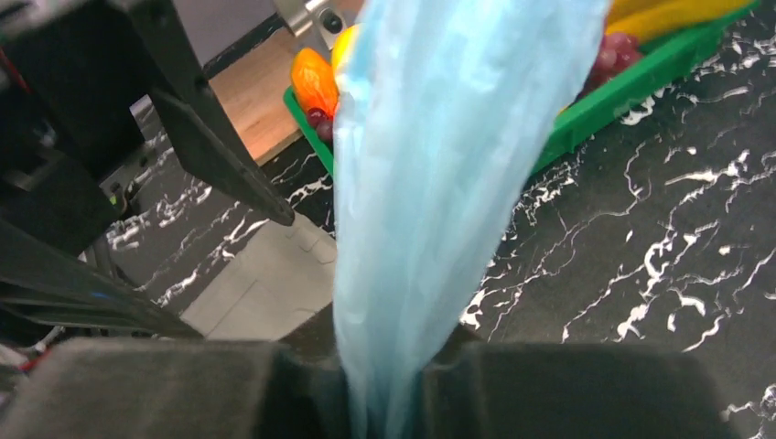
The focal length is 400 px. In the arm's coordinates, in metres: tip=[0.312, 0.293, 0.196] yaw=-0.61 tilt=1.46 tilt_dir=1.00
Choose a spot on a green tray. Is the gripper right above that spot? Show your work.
Green tray: at (685, 48)
Where the gripper would land: (460, 376)
Gap right in the image ≈ 0.211 m
Gap up in the image ≈ 0.215 m
Image right, in the arm's axes = (cos(yaw), sin(yaw)) = (cos(-0.61), sin(-0.61)) = (0.820, -0.573)
Image up, in the arm's axes = (-sin(yaw), cos(yaw)) = (0.573, 0.820)
Move = gap right · image right + gap up · image up = 0.211 · (0.820, -0.573) + 0.215 · (0.573, 0.820) = (0.296, 0.055) m
New position = tip + move = (0.312, 0.293) + (0.296, 0.055) = (0.608, 0.348) m
Length of the move = √(0.296² + 0.055²) = 0.301 m
Lined up (within 0.02 m)? 0.301 ≥ 0.02, so no
